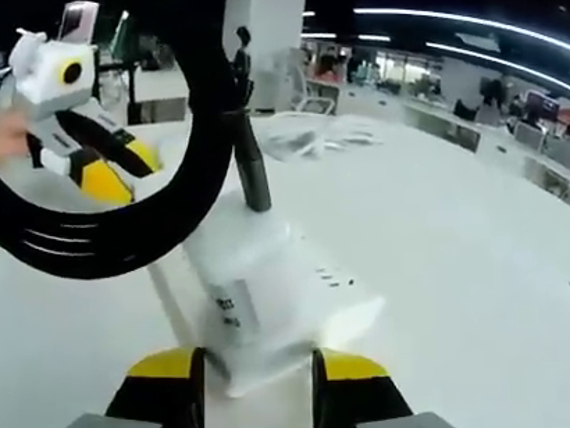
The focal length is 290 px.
Of point (x=124, y=106) and point (x=398, y=77), the shallower in depth is point (x=124, y=106).
From the camera, point (x=282, y=102) is more distant than point (x=195, y=377) by 12.4 feet.
Point (x=282, y=102) and point (x=92, y=314) are 13.3 feet apart.
Comparing how far point (x=341, y=68) and point (x=356, y=342) are from the camera, the farther is point (x=341, y=68).
